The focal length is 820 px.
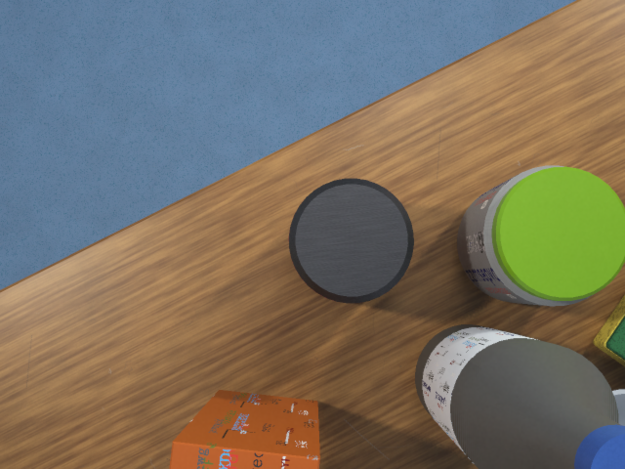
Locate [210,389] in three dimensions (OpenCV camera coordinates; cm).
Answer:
(-7.3, 11.0, 58.2)

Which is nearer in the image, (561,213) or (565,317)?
(561,213)

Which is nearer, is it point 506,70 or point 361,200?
point 361,200

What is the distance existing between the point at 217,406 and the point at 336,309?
123 millimetres

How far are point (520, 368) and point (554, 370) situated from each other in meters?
0.015

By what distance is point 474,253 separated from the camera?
20.71 inches

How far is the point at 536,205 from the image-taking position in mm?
472

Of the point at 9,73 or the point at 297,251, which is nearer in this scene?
the point at 297,251

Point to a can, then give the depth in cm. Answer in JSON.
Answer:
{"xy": [351, 240], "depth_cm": 47.8}

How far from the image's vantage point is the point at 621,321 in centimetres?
55.5

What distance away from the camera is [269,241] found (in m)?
0.588

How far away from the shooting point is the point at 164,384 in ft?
1.910

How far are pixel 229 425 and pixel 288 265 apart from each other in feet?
0.542

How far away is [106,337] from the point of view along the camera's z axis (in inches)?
23.00

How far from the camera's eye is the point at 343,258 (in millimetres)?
477

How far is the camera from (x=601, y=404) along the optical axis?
0.359 metres

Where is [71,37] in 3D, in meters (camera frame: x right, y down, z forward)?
(-0.429, -0.351, 1.458)

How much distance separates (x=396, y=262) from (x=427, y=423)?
16.0cm
